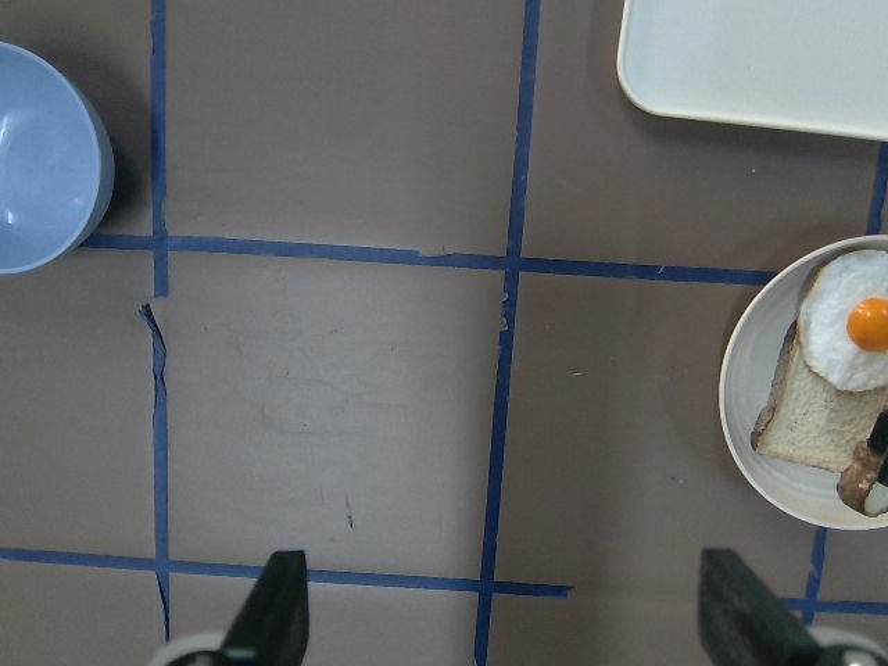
Prompt: how far do my fingers have to go to hit the fried egg, each way
Answer in mm.
Response: right: 237; up: 43; forward: 258

Prompt: how far do my fingers have to go to hit the blue bowl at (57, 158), each way
Answer in mm.
Response: left: 270; up: 143; forward: 276

Prompt: Do we move right or left to line up with the plate at (797, 489)?
Response: right

Prompt: How far should I advance the hand so its fingertips are level with the plate at (797, 489) (mm)? Leave out the unit.
Response: 277

